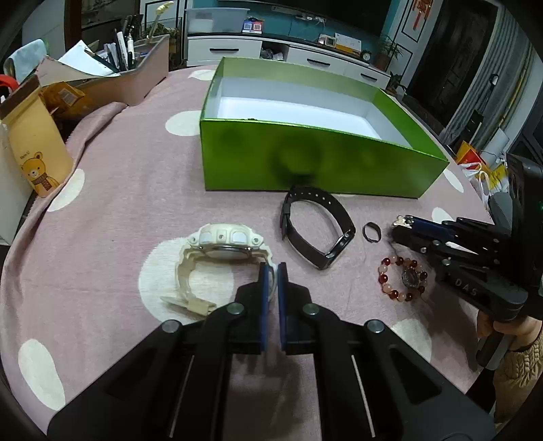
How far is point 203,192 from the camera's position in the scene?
18.2 centimetres

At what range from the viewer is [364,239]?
184 millimetres

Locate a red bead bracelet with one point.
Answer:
(402, 279)

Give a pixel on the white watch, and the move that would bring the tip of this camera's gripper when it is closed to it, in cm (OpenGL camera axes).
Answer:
[217, 253], offset (-3.4, 1.0, 0.0)

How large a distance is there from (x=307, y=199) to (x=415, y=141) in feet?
0.663

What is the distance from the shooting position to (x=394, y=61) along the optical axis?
1662 millimetres

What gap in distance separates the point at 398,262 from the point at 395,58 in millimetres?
2764

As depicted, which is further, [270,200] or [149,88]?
[149,88]

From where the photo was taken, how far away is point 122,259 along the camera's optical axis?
0.429ft

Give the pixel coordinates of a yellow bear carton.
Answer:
(34,149)

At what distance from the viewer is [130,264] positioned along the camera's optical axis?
0.430 feet

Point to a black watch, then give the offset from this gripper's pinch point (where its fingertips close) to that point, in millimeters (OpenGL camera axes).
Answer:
[314,227], offset (38, 23, -51)

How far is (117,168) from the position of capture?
0.589 ft

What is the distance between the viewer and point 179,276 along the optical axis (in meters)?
0.125

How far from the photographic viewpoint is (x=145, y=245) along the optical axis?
142mm

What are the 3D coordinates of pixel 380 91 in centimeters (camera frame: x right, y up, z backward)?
(19.5, 22.1, -28.7)

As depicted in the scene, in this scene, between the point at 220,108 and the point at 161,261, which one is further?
the point at 220,108

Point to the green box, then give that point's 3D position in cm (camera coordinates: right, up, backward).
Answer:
[319, 163], at (4.1, 4.4, -17.0)

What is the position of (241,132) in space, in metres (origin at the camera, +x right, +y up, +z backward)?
(-0.021, 0.058, -0.137)

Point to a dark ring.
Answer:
[372, 231]

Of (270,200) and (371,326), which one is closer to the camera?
(371,326)

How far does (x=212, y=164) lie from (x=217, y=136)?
28mm

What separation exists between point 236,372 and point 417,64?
3.282m
